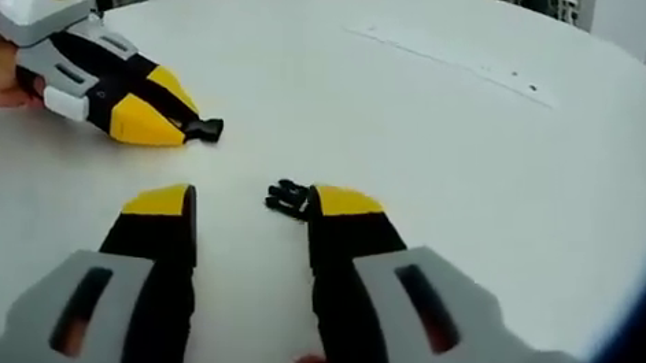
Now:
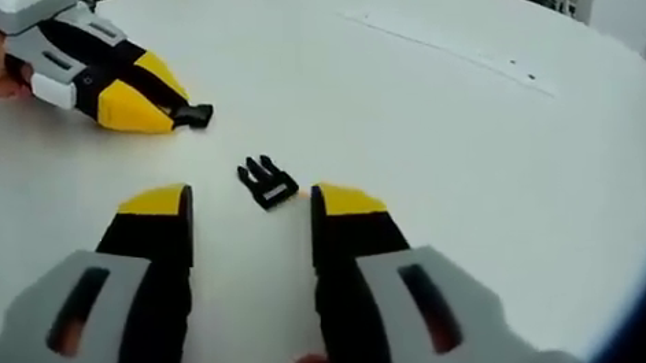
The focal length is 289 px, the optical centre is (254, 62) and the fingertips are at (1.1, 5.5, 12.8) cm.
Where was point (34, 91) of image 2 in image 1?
[47, 103]
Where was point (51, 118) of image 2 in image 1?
[60, 128]
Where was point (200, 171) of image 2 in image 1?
[210, 184]
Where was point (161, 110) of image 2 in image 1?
[172, 123]
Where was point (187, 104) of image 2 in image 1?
[197, 118]
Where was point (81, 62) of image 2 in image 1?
[93, 75]
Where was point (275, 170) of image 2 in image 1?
[299, 189]
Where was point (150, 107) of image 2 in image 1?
[162, 121]
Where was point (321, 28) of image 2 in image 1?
[328, 41]
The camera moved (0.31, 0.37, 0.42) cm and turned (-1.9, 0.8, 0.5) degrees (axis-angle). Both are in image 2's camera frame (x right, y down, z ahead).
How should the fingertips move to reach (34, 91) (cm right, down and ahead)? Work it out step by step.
Same point in image 1: (47, 103)
Lens distortion: too large to triangulate
Depth ≈ 15.2 cm
Right of the camera ≈ -14.7 cm
Down from the camera ≈ 1.9 cm
From the fingertips = (right, down, depth) - fingertips = (-14.7, 1.9, 15.2) - (1.1, 5.5, 12.8) = (-15.8, -3.6, 2.4) cm
Between the fingers? no
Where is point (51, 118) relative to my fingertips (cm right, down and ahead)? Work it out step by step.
Same point in image 1: (60, 128)
Lens distortion: too large to triangulate
Depth ≈ 19.6 cm
Right of the camera ≈ -17.0 cm
Down from the camera ≈ 4.7 cm
From the fingertips = (right, down, depth) - fingertips = (-17.0, 4.7, 19.6) - (1.1, 5.5, 12.8) = (-18.1, -0.8, 6.8) cm
Between the fingers? no
